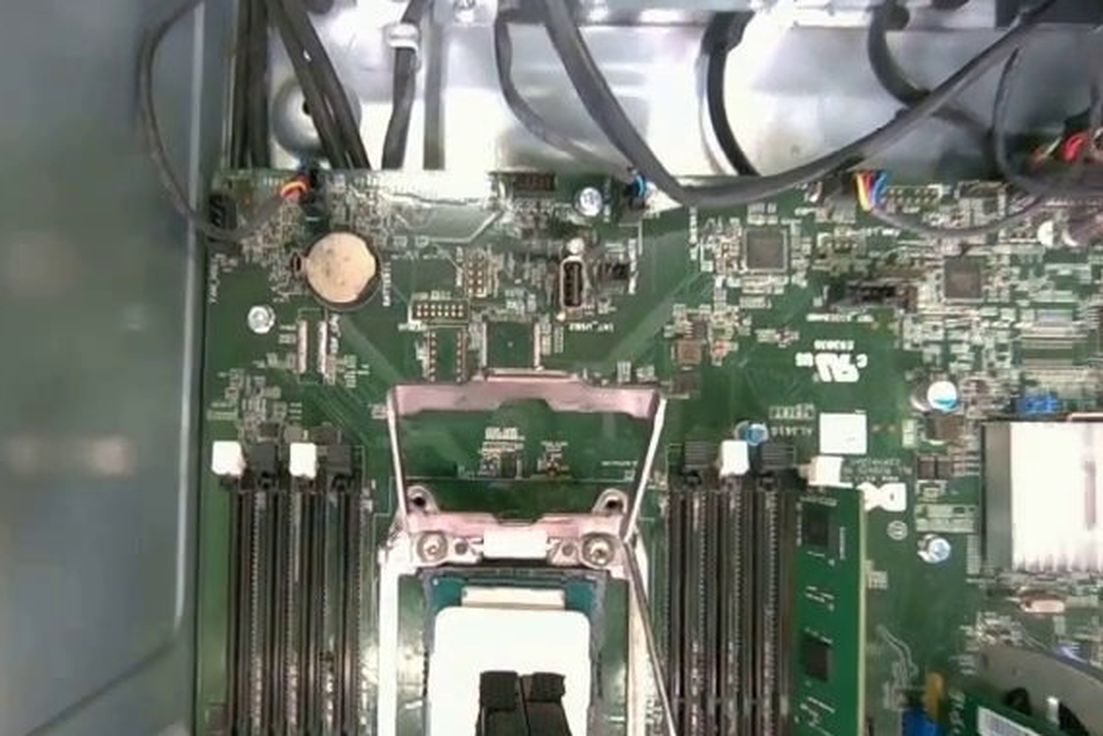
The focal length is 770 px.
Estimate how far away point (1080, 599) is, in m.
0.218
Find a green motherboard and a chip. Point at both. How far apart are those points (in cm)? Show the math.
Green motherboard: at (842, 374), depth ≈ 22.1 cm
Chip: at (765, 243), depth ≈ 22.2 cm
Offset in the image plane ≈ 4.4 cm
Depth offset = 22.2 - 22.1 = 0.1 cm
Total distance = √(offset in the image plane² + depth offset²) = √(4.4² + 0.1²) = 4.4 cm
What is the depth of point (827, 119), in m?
0.237
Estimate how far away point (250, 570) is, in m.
0.217
